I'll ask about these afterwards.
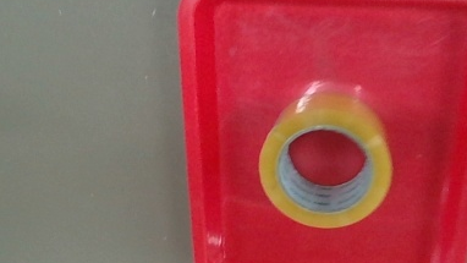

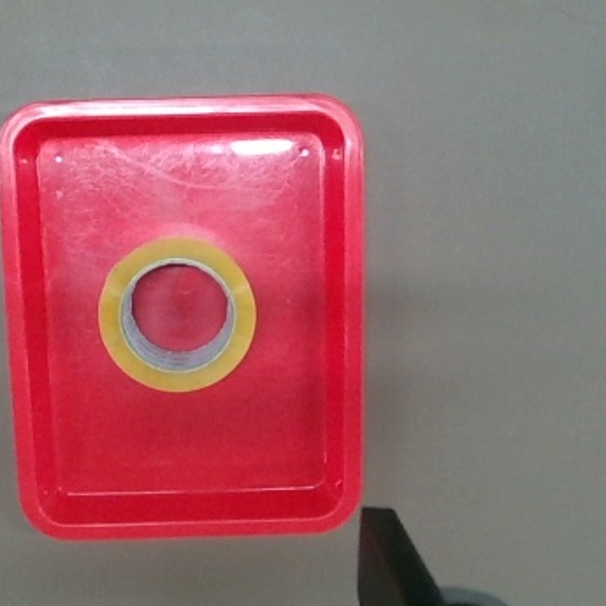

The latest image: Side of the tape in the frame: left.
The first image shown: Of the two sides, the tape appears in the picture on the right.
